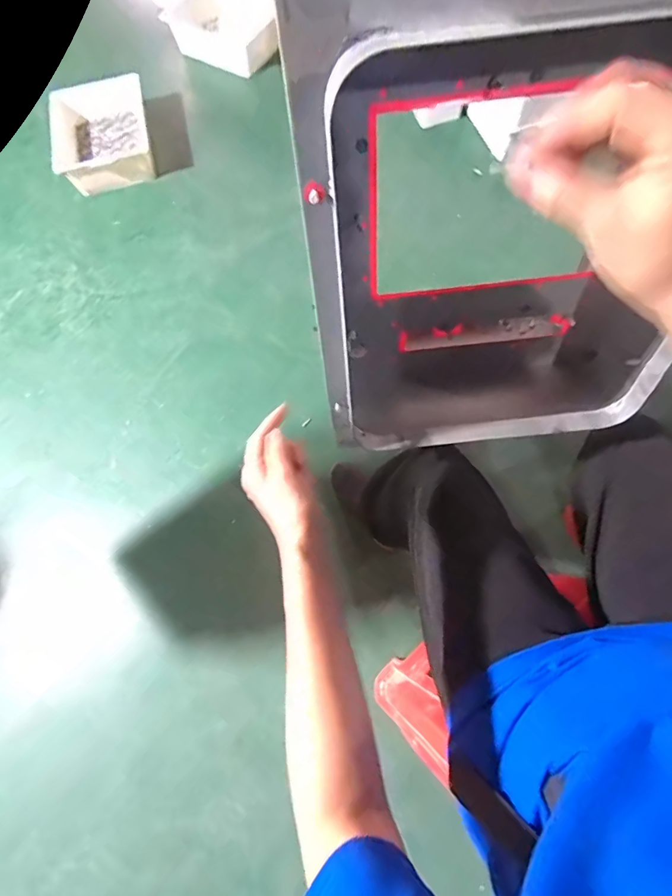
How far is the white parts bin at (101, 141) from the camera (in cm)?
146.6
